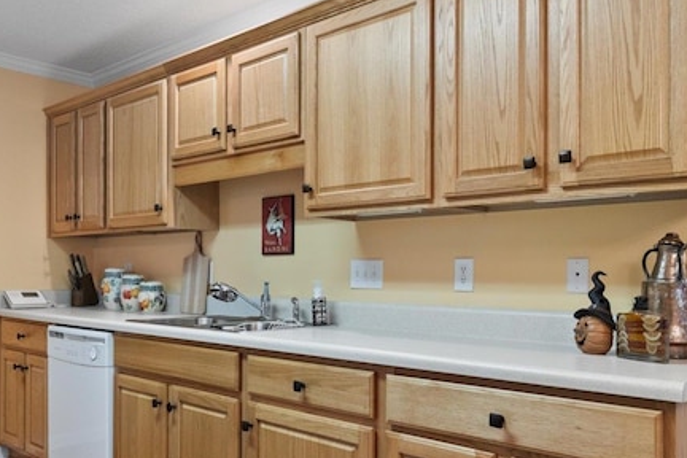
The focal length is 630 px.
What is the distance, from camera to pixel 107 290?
11.8 ft

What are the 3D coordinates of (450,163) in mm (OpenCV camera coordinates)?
(331, -202, 1998)

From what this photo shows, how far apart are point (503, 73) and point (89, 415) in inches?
86.8

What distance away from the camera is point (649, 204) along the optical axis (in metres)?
1.91

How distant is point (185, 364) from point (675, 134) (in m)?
1.75

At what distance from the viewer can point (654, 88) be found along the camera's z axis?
5.40ft

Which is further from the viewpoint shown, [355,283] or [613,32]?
[355,283]

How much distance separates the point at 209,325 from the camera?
2.78 metres

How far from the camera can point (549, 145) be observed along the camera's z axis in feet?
5.97

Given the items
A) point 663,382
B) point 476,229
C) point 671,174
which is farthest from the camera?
point 476,229

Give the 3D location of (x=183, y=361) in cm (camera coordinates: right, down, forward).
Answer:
(-61, 50, 233)

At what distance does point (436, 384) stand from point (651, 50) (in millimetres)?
999

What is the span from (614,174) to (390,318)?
1.02 meters

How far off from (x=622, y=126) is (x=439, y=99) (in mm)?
561

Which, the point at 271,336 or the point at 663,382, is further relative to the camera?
the point at 271,336

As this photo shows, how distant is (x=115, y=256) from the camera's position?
3895 millimetres

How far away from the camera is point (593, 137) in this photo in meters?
1.73

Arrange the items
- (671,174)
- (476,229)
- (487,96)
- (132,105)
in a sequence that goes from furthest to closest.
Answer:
(132,105) > (476,229) > (487,96) > (671,174)

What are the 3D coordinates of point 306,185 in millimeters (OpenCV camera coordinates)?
(-142, -162, 2376)

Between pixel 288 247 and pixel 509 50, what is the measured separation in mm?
1356

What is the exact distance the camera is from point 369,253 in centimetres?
258

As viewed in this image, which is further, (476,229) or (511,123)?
(476,229)

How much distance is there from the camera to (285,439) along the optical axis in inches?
77.8
